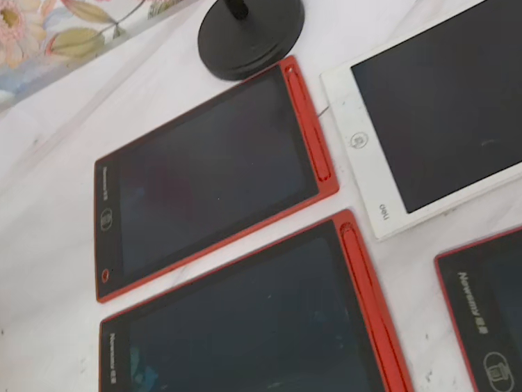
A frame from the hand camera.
For a vector drawn from the writing tablet at (232, 166) to the white-framed tablet at (450, 107) in image coordinates, does its horizontal component point right or left?
A) right B) left

A)

Of the writing tablet at (232, 166) or the white-framed tablet at (450, 107), which would a left-moving sweep hit last?
A) the white-framed tablet B) the writing tablet

B)

